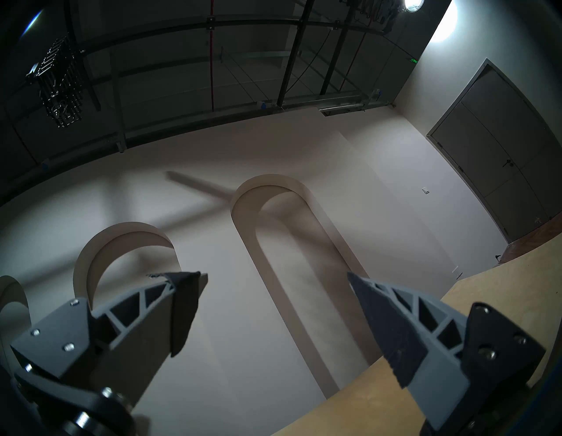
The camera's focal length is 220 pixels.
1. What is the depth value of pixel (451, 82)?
~2487 millimeters
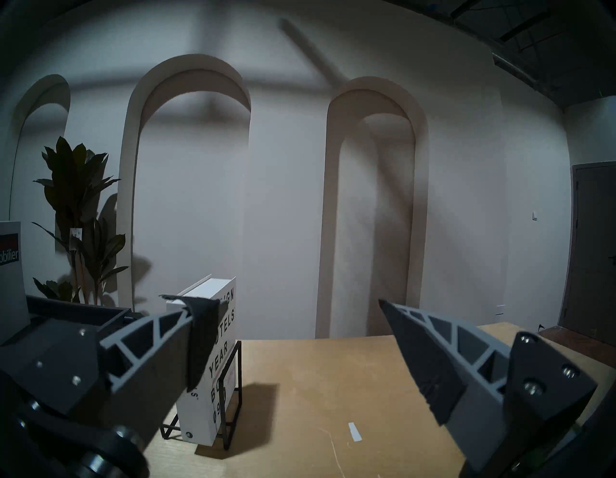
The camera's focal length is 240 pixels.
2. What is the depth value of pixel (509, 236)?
~2042 millimeters
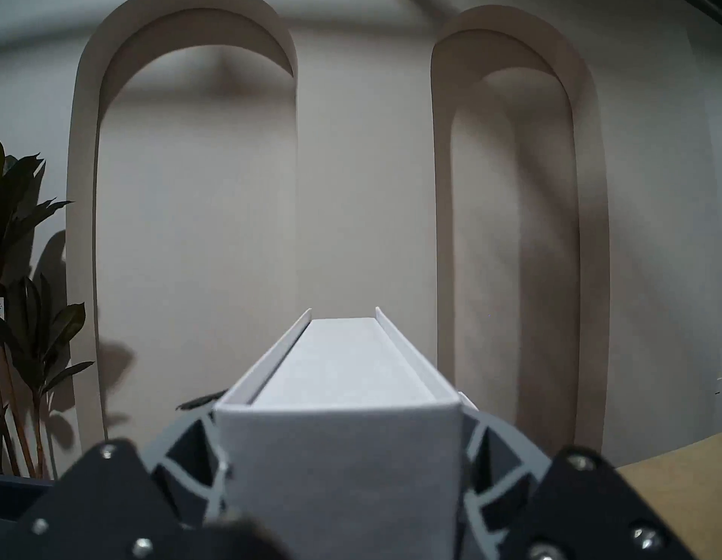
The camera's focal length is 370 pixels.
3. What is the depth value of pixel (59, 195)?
~1087 millimeters
